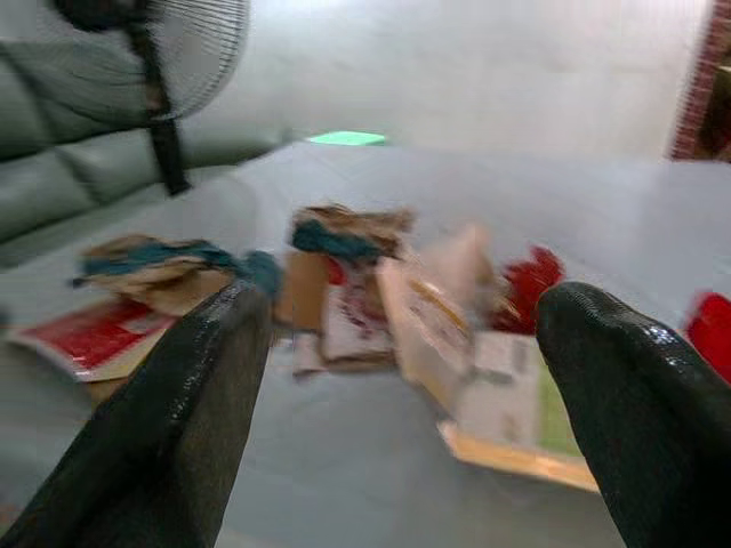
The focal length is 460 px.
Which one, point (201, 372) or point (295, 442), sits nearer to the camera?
point (201, 372)

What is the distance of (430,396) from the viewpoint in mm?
266

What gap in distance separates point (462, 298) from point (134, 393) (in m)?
0.280

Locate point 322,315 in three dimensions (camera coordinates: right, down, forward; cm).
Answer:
(-3.0, 3.3, 33.1)

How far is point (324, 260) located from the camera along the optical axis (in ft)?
1.225

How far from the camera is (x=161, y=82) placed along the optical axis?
0.850 m

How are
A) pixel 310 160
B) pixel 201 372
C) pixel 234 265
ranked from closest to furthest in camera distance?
pixel 201 372
pixel 234 265
pixel 310 160

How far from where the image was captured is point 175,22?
0.781m

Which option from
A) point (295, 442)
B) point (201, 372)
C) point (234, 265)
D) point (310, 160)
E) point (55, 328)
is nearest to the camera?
point (201, 372)

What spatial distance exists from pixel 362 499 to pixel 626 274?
1.023 ft

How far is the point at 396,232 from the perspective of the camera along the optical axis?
0.379 m

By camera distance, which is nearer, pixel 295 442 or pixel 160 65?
pixel 295 442

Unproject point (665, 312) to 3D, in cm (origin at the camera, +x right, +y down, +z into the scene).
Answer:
(22.1, 3.1, 33.9)

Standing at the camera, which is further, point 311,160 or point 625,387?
point 311,160

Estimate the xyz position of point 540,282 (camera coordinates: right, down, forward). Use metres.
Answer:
(0.118, 0.008, 0.309)

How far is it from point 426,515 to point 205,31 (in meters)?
0.816

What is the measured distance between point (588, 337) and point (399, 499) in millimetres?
154

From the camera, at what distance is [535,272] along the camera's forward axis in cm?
32.0

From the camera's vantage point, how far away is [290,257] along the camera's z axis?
0.364 m

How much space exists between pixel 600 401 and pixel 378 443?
0.568 ft

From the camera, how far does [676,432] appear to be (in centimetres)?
6.2

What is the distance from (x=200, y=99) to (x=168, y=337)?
2.804ft

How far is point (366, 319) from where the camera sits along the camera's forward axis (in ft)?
1.078
